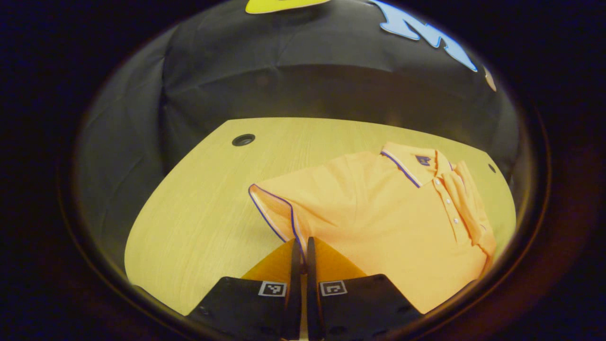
Guess how far the shirt located at 378,213 is from the lens.
about 18.0 cm
Which is nearer in depth, point 210,106 or point 378,131?
point 378,131
I want to know how far point 383,137 is from the camera.
about 33.3 cm
Please verify whether the lens is less than 20 cm from point 264,91.
no
Point 264,91 and the shirt located at 378,213: distance?
about 44.6 cm
From where this photo was taken, how far away is point 382,247?
about 14.7 cm
Does point 195,174 fall at a range of less than 50 cm from the camera?
yes
Checking: how far is point 407,151 from my camera right now?
about 26.5 cm
